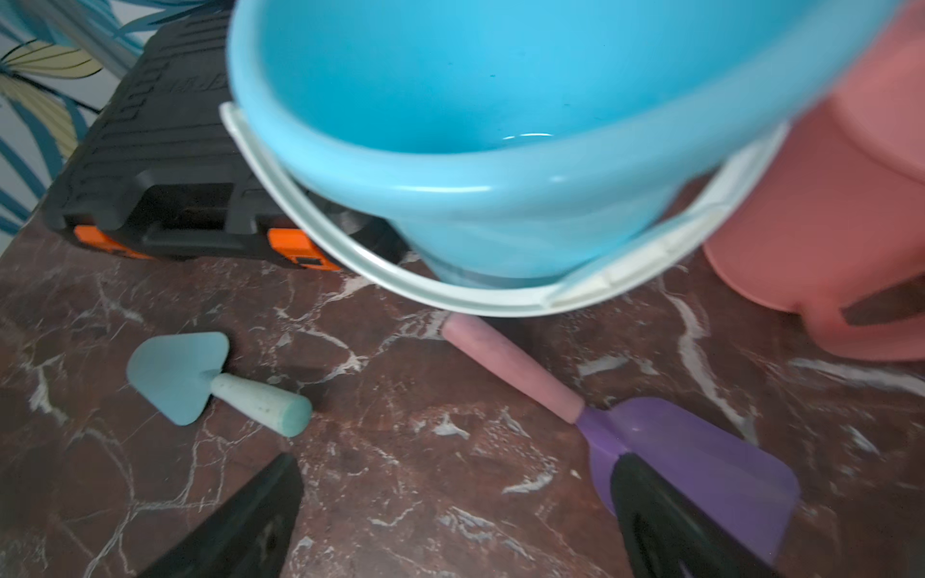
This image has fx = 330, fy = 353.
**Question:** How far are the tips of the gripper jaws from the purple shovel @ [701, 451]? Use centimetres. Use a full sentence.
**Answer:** The distance separating the purple shovel @ [701, 451] from the fingertips is 16.5 cm.

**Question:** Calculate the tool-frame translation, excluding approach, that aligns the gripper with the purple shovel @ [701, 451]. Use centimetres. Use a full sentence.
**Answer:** To line the gripper up with the purple shovel @ [701, 451] in its own frame, it should move 13.6 cm to the right and 7.0 cm down.

